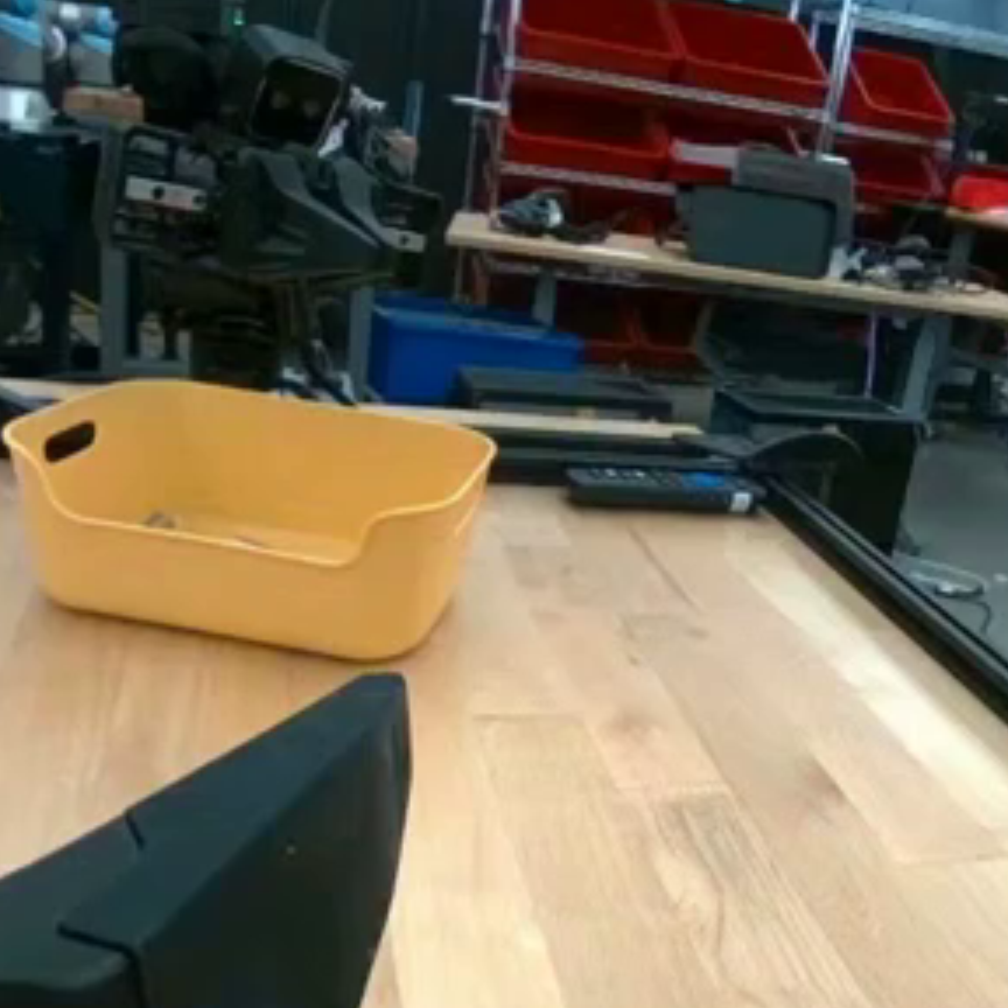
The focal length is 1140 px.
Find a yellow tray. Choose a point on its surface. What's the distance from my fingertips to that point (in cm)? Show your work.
Where the fingertips would meet: pixel (733, 714), depth: about 10.9 cm
Yellow tray: pixel (250, 516), depth: about 61.0 cm
Forward = object depth - fingertip depth = 61.0 - 10.9 = 50.1 cm
Right of the fingertips: about -21.1 cm
Down from the fingertips: about -2.1 cm
Straight-line distance = sqrt(forward^2 + right^2 + down^2) = sqrt(50.1^2 + (-21.1)^2 + (-2.1)^2) = 54.4 cm
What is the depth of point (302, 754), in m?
0.09
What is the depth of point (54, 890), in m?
0.06
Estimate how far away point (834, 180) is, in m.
3.06
